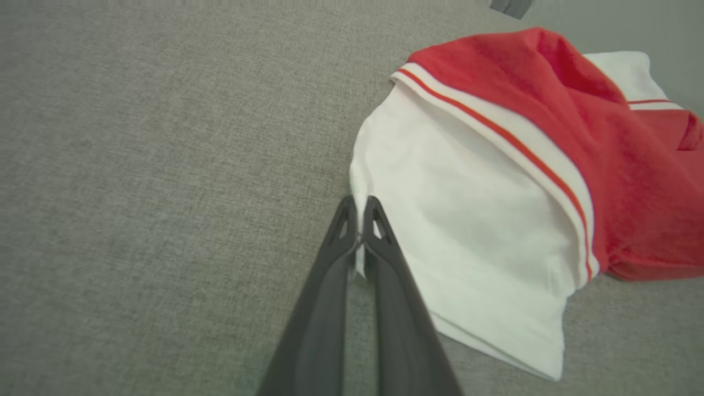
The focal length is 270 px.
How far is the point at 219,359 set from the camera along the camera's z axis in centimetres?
9.3

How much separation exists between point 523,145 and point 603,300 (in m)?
0.092

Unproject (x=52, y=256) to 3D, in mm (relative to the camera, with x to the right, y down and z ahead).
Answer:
(-113, 26, 95)

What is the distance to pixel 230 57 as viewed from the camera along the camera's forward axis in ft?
0.502

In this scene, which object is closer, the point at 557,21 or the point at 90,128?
the point at 90,128

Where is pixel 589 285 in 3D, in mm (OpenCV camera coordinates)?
(123, 50, 133)

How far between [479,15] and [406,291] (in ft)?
0.961

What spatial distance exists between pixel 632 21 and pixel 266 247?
0.805 metres

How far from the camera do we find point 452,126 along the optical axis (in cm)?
14.2

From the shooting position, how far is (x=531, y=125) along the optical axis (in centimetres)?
12.6

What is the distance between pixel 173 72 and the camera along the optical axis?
0.461ft

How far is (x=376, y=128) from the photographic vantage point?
146 millimetres

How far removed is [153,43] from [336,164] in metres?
0.127

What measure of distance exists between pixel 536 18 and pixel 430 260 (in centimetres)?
67.1

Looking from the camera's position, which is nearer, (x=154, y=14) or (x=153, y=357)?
(x=153, y=357)

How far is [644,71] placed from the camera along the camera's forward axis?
0.701 feet

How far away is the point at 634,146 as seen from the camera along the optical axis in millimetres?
117

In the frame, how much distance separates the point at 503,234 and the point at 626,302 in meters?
0.085

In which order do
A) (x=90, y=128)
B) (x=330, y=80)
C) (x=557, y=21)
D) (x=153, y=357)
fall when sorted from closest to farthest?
(x=153, y=357), (x=90, y=128), (x=330, y=80), (x=557, y=21)

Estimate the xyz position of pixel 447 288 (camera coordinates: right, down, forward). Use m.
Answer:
(0.043, 0.044, 0.118)

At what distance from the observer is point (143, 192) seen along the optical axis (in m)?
0.111

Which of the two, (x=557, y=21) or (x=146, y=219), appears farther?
(x=557, y=21)

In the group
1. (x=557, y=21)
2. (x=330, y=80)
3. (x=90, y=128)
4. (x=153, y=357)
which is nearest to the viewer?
(x=153, y=357)
